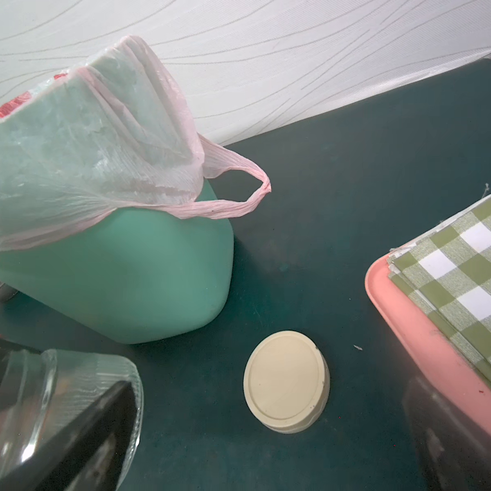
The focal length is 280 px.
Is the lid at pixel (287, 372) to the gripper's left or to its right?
That's right.
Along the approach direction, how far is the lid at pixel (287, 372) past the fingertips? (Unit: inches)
I'd say 4.6 inches.
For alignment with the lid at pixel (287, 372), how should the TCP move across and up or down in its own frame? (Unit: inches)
The gripper should go 0.7 inches to the right and 5.2 inches down.
